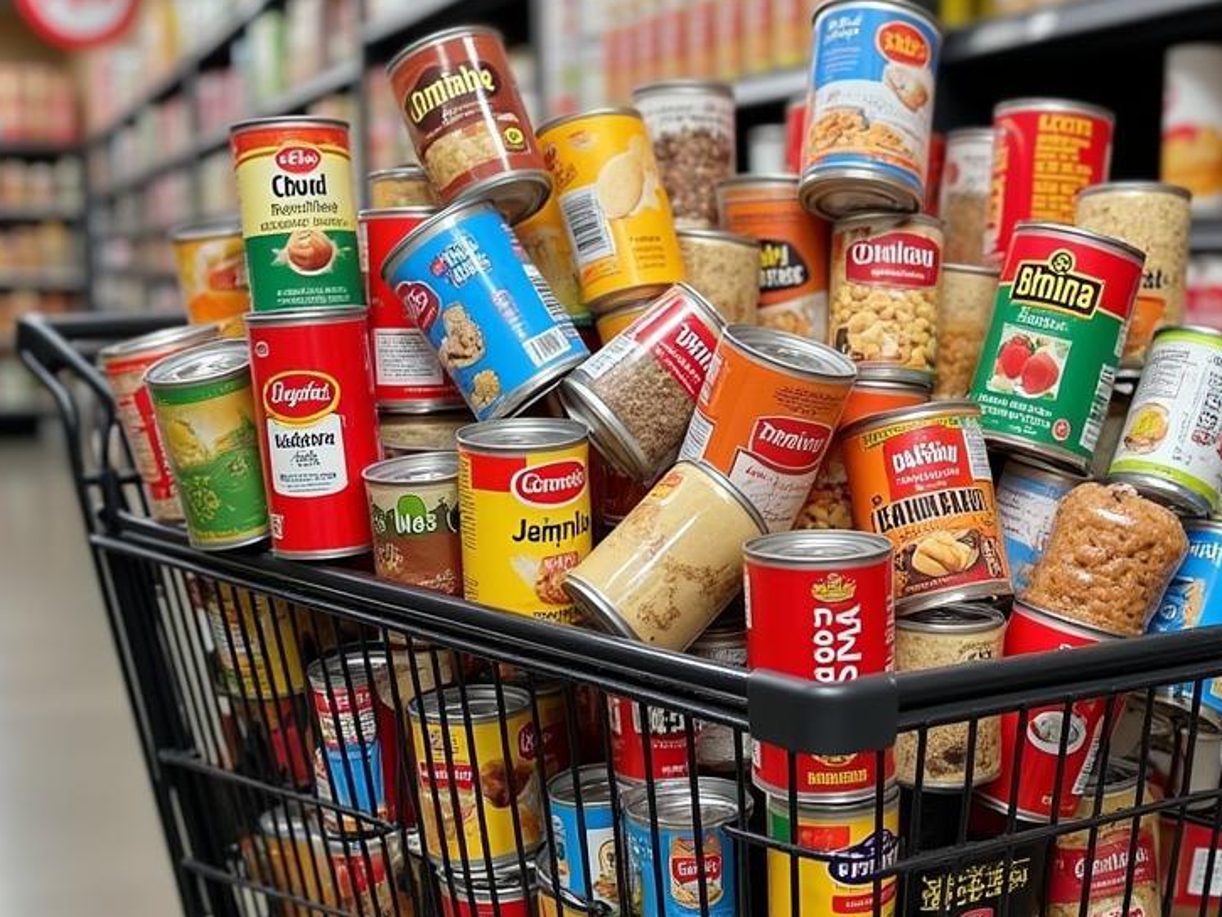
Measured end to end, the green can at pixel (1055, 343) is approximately 0.12 meters.
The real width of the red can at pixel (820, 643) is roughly 0.07 meters.
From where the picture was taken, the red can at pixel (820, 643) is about 1.25 meters away.
